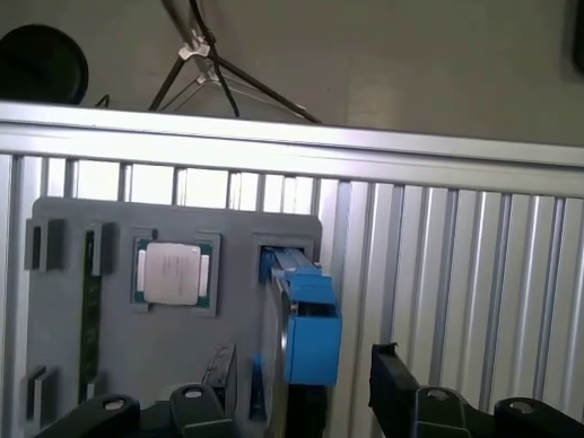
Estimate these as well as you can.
Given the disk at pixel (304, 329) and the point at (127, 406), the farther one from the lens is the disk at pixel (304, 329).
Of the point at (583, 106) and the point at (349, 326), the camera is farther from the point at (583, 106).
The z-distance from the camera to the point at (63, 38) is forty-three inches.
The real-world distance between the disk at pixel (304, 329) and the point at (547, 11) is approximately fifty-three inches.
From the lens, the point at (453, 78) is about forty-six inches away.
